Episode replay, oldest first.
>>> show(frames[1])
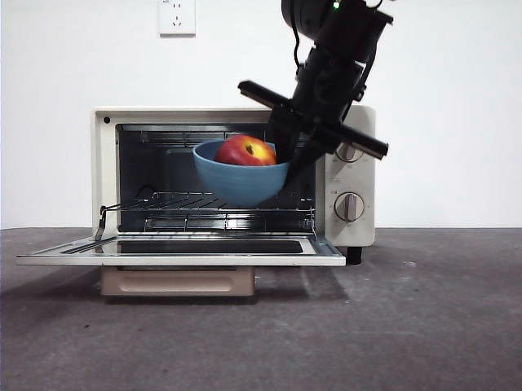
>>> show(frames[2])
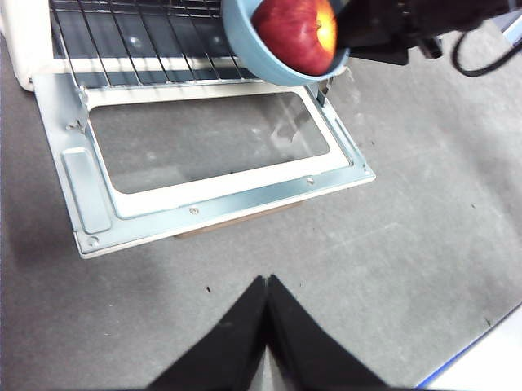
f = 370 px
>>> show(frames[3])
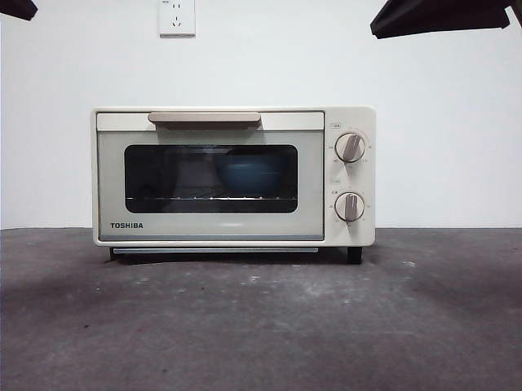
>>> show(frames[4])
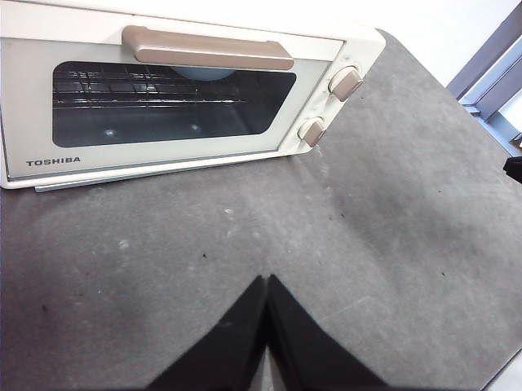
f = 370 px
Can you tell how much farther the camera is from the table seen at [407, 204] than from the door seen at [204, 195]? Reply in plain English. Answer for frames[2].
The table seen at [407, 204] is farther from the camera than the door seen at [204, 195] by 16.2 cm.
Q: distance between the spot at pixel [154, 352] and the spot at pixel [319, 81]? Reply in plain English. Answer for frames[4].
The 3D distance between the spot at pixel [154, 352] and the spot at pixel [319, 81] comes to 31.8 cm.
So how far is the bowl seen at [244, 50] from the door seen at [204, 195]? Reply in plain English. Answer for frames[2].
The 3D distance between the bowl seen at [244, 50] and the door seen at [204, 195] comes to 13.3 cm.
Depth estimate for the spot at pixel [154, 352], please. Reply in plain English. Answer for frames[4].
Relative to the camera, the spot at pixel [154, 352] sits at a depth of 31.9 cm.
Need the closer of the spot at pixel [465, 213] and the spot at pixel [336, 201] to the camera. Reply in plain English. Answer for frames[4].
Measured from the camera, the closer of the spot at pixel [465, 213] and the spot at pixel [336, 201] is the spot at pixel [336, 201].
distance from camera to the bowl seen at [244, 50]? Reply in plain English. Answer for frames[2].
The estimated depth of the bowl seen at [244, 50] from the camera is 32.5 cm.
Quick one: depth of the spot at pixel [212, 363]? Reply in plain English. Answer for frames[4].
The spot at pixel [212, 363] appears at a camera distance of 7.4 cm.
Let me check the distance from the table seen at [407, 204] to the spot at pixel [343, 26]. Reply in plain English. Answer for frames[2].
The table seen at [407, 204] and the spot at pixel [343, 26] sit about 24.0 cm from each other.
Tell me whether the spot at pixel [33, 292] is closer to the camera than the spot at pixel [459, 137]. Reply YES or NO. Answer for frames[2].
YES
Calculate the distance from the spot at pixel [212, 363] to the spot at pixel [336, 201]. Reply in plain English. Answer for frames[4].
Taking depth into account, the spot at pixel [212, 363] and the spot at pixel [336, 201] are 48.4 cm apart.
